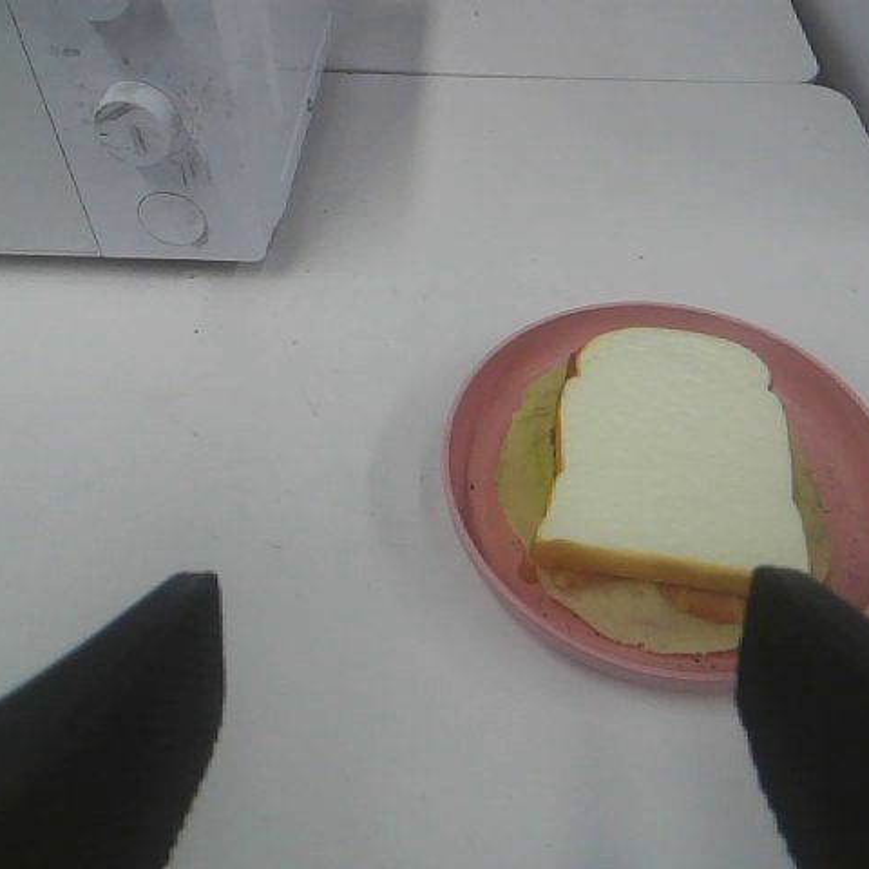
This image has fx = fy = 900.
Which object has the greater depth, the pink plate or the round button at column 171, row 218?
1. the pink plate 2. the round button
2
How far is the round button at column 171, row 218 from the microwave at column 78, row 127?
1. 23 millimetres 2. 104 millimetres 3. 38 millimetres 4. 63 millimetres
4
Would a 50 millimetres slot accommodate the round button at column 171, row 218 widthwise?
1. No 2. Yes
2
